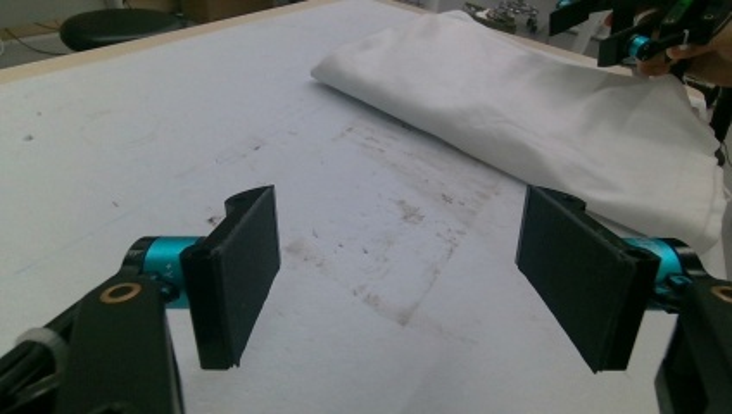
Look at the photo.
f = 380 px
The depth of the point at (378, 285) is 0.185 m.
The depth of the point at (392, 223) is 0.221 m.
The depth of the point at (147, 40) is 0.392 m.
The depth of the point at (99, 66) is 0.335 m.
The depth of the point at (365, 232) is 0.213 m.
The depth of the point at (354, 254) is 0.199 m.
